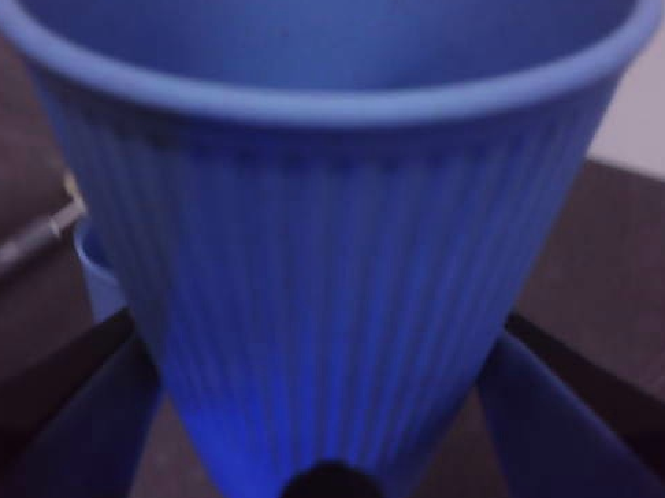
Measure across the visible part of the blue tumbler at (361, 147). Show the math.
True size ~ 6.5 cm
Edge pixels: (112, 263), (661, 8)
Size in pixels = sqrt((661 - 112)**2 + (263 - 8)**2) = 605 px
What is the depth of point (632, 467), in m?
0.075
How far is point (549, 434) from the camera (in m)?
0.095
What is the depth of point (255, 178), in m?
0.052
